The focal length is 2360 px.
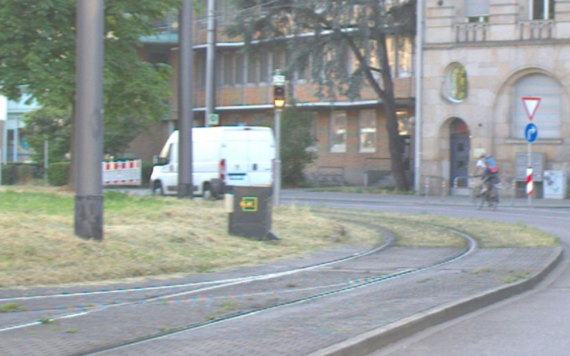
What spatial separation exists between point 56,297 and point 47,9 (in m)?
34.5

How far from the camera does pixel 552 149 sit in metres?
69.8

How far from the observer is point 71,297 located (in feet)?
83.5

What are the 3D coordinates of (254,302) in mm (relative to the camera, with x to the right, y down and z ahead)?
(-325, 1318, 25134)

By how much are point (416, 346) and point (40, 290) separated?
731 cm

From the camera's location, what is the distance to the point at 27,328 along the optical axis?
68.9ft

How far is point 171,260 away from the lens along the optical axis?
97.9 ft

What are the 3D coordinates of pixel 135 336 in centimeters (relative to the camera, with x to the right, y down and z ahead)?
(-129, 136, 2028)

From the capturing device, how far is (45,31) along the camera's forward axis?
56218 millimetres

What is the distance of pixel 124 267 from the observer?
1125 inches

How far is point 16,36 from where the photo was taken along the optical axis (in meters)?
57.2

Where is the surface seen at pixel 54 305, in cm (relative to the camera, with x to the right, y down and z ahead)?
(-238, 131, 2433)

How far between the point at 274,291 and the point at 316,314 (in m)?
4.06

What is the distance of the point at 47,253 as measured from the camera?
92.6ft

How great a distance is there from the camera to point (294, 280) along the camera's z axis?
2961 cm
